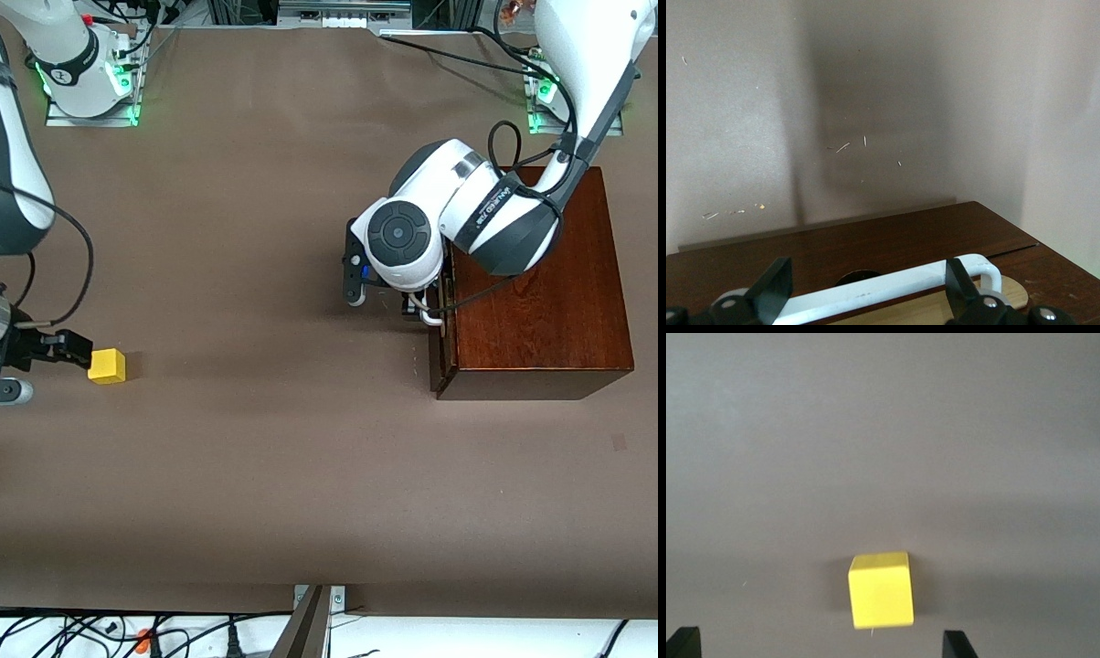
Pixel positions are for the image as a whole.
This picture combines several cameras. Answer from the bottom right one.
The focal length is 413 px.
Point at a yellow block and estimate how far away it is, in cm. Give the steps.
Pixel: (881, 590)
Endpoints: (850, 593), (912, 588)
Size in pixels = √((912 - 850)² + (593 - 588)²) = 62 px
Physical size ≈ 5.1 cm
Distance = focal length × physical size / size in pixels = 413 × 5.1 / 62 = 34.0 cm
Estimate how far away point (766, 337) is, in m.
0.368
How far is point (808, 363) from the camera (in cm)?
36.7
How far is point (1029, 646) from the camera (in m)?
0.378
